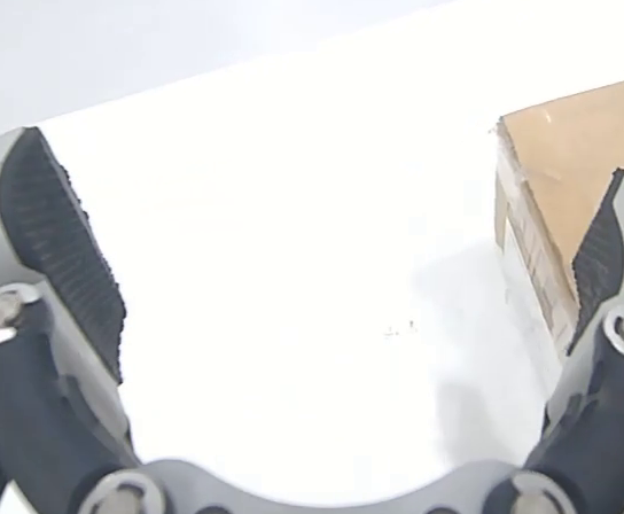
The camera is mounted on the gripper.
Guess how far the spot at (x=610, y=29) is from the lens.
a: 25.1 inches
b: 7.4 inches
c: 16.7 inches
d: 11.1 inches

c

depth of the spot at (x=196, y=179)
a: 19.1 inches
b: 13.0 inches
c: 8.9 inches

a

Compare the spot at (x=608, y=252) with the spot at (x=577, y=63): which one is closer to the camera?
a: the spot at (x=577, y=63)
b: the spot at (x=608, y=252)

b

Checking: how far is the spot at (x=196, y=179) from the spot at (x=610, y=29)?
a: 14.9 inches
b: 30.0 inches

a

How far apart, point to point, are the spot at (x=577, y=63) and the spot at (x=608, y=252)?
a: 15.4 inches
b: 10.3 inches

a

